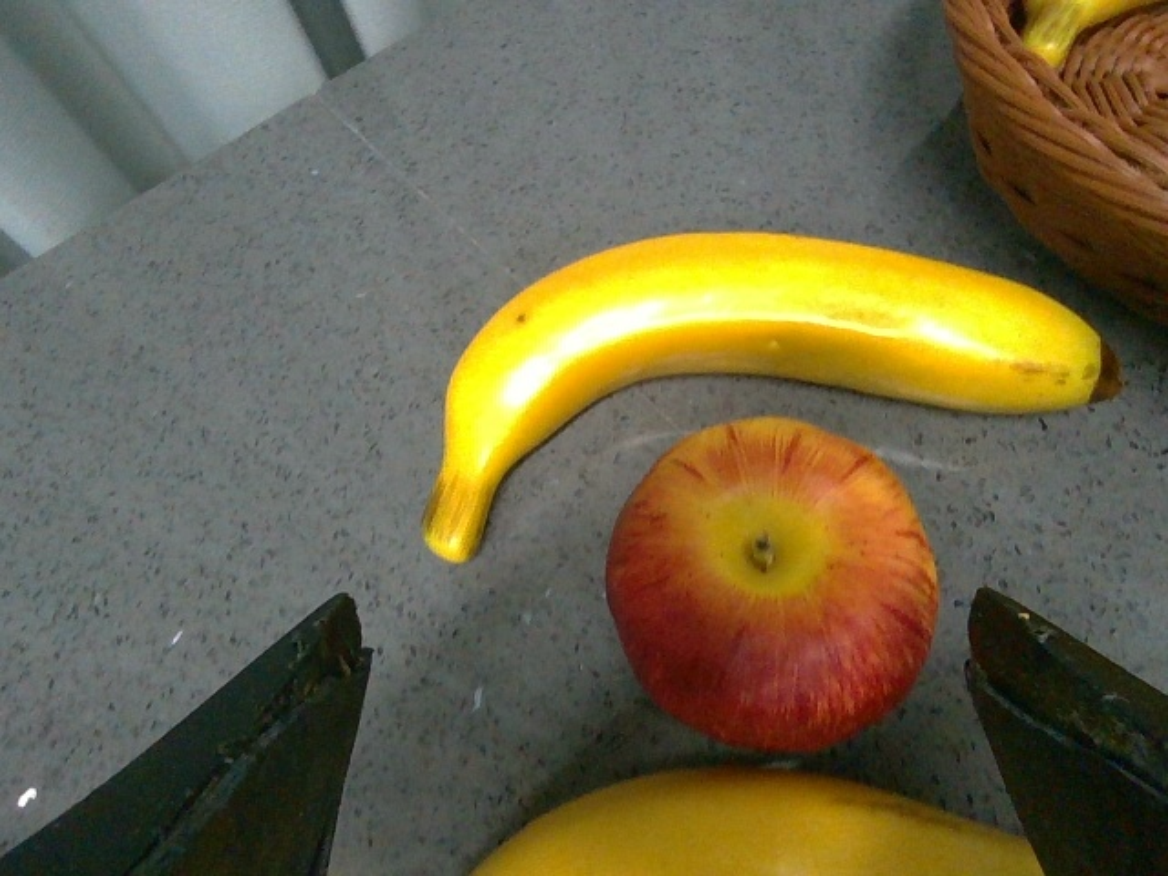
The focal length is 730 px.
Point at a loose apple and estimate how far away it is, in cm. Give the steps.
Pixel: (771, 584)
Edges: (713, 428), (831, 743)
Size in the image = √((831 − 713)² + (743 − 428)²) = 336 px
Physical size ≈ 6.5 cm
Distance = focal length × physical size ÷ size in the image = 730 × 6.5 ÷ 336 = 14.1 cm
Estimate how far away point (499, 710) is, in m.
0.193
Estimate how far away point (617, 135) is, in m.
0.296
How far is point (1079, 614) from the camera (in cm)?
18.5
